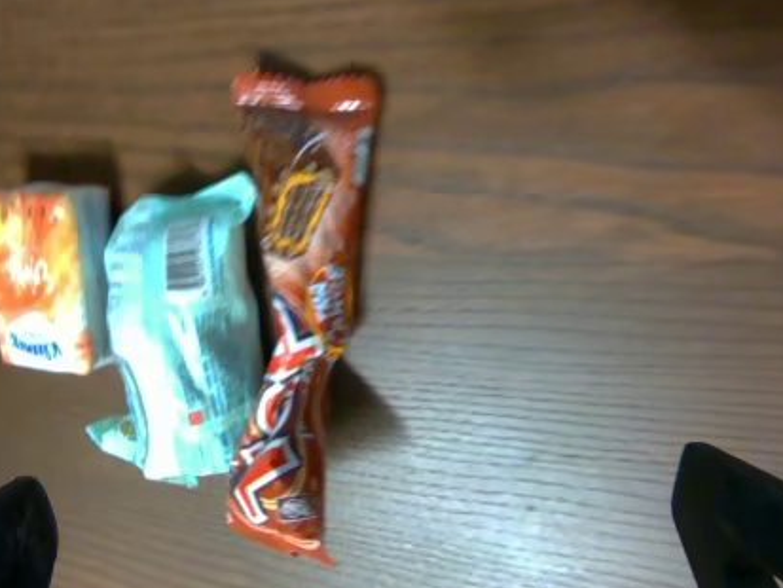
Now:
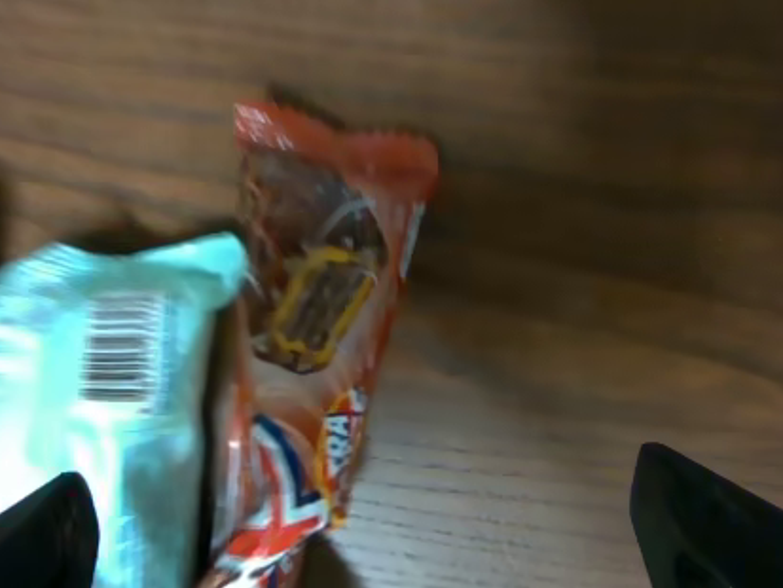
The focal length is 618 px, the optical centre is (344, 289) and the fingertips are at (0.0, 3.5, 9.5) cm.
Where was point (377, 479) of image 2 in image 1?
[375, 322]
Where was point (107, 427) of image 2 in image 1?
[185, 306]
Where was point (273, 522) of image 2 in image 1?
[285, 351]
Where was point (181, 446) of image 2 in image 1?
[236, 311]
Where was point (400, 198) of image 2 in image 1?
[348, 126]
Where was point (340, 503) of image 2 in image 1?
[334, 338]
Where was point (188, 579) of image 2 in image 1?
[255, 390]
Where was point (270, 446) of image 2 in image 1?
[277, 306]
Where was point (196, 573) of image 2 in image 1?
[258, 386]
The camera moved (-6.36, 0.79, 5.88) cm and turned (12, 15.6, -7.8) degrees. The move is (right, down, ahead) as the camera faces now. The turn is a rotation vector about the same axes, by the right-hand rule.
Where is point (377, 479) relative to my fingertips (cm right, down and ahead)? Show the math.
In image 1: (375, 322)
Lens distortion: small
With the camera's turn undone = (375, 322) rotated by (-12, -15.6, 7.8) degrees = (188, 450)
Shift in x = 188 − 377 = -189 px
Pixels from centre = 188 − 344 = -156 px
Depth = (focal length × move right − pixels from centre × move ahead) ÷ shift = (618 × (-6.36) − (-156) × 5.88) ÷ (-189) = (-3930.48 − (-917.28)) ÷ (-189) = -3013.2 ÷ (-189) = 15.9 cm
Right of the camera = (x − centre x) × depth ÷ focal length = (377 − 344) × 15.9 ÷ 618 = 0.8 cm
Down from the camera = (y − centre y) × depth ÷ focal length = (479 − 289) × 15.9 ÷ 618 = 4.9 cm
From the fingertips = (right, down, depth) − fingertips = (0.8, 4.9, 15.9) − (0.0, 3.5, 9.5) = (0.8, 1.4, 6.4) cm
If I closed now, would that point be between the fingertips? no
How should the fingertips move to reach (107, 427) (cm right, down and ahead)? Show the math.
In image 1: (185, 306)
Lens distortion: small
With the camera's turn undone = (185, 306) rotated by (-12, -15.6, 7.8) degrees = (-31, 411)
Shift in x = -31 − 107 = -138 px
Pixels from centre = -31 − 344 = -375 px
Depth = (focal length × move right − pixels from centre × move ahead) ÷ shift = (618 × (-6.36) − (-375) × 5.88) ÷ (-138) = (-3930.48 − (-2205)) ÷ (-138) = -1725.48 ÷ (-138) = 12.5 cm
Right of the camera = (x − centre x) × depth ÷ focal length = (107 − 344) × 12.5 ÷ 618 = -4.8 cm
Down from the camera = (y − centre y) × depth ÷ focal length = (427 − 289) × 12.5 ÷ 618 = 2.8 cm
From the fingertips = (right, down, depth) − fingertips = (-4.8, 2.8, 12.5) − (0.0, 3.5, 9.5) = (-4.8, -0.7, 3.0) cm
If I closed now, would that point be between the fingertips? no
